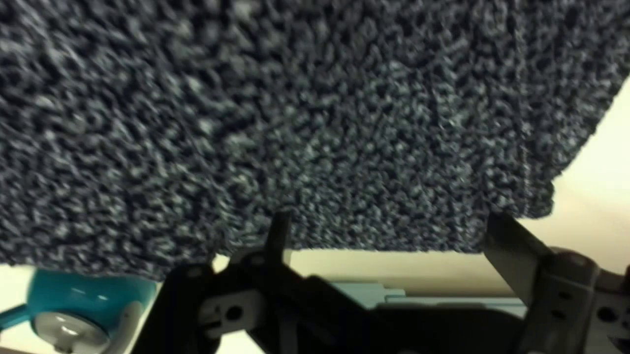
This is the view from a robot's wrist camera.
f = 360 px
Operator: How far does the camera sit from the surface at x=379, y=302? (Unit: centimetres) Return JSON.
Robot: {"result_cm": 40.0}
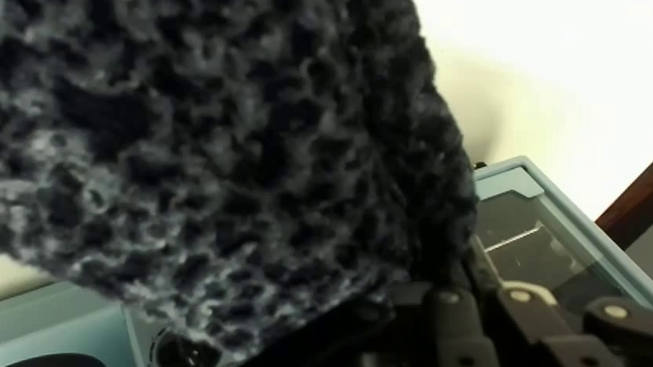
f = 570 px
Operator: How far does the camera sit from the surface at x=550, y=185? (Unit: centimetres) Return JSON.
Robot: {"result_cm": 42.9}
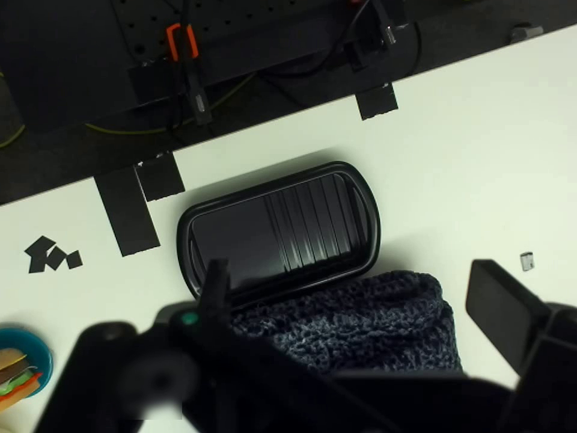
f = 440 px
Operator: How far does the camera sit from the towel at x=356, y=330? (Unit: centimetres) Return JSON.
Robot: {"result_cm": 53.3}
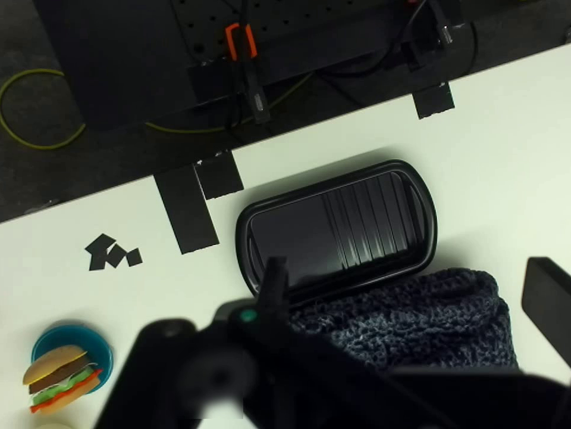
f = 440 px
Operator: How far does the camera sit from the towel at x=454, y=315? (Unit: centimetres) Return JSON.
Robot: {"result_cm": 50.2}
